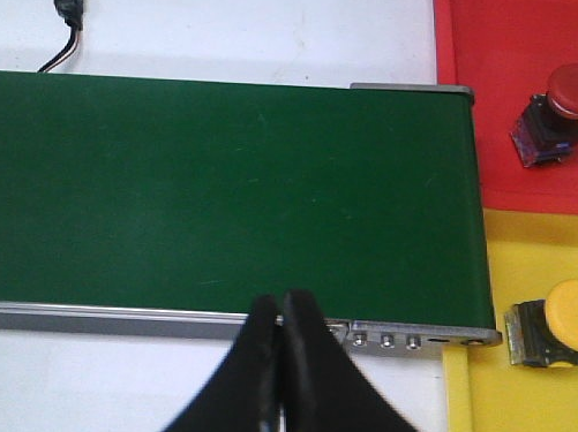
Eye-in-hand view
1. If the gripper visits the yellow button @ 567,324 and then comes home, is the homeward part of the trip rightward as seen from the wrist camera?
no
2. If a left-to-right scan line sweeps across the photo, does it pass the gripper before or after the yellow button @ 567,324?
before
3. Suppose I mirror this picture across its horizontal axis. Would the yellow tray @ 560,417 then appear on the left or right?
right
4. If the red button @ 560,111 were pushed to the left in the image, would it end up nearer the photo's centre?
yes
